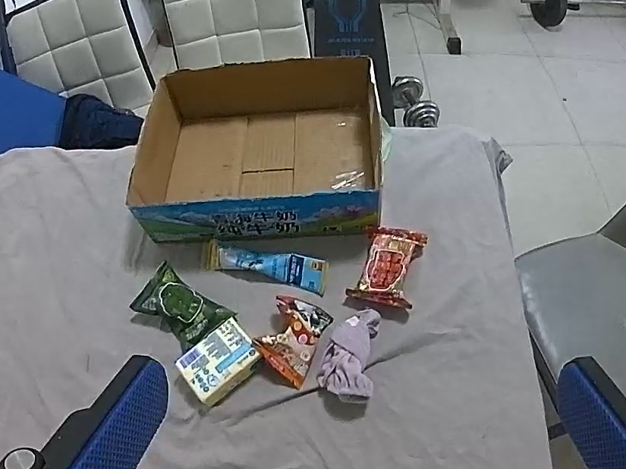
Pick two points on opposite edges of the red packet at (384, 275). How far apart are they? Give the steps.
True size ~ 10.2 cm
Edges: (377, 305), (396, 228)
Size in the image = sqrt((396 - 377)**2 + (305 - 228)**2) = 79 px
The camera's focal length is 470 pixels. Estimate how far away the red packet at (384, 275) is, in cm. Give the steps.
Depth = focal length * true size / size in the image = 470 * 10.2 / 79 = 60.7 cm
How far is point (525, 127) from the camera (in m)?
1.69
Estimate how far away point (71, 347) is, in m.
0.52
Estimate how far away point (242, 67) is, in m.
0.65
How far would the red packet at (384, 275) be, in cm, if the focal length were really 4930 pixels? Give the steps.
Depth = focal length * true size / size in the image = 4930 * 10.2 / 79 = 636.5 cm
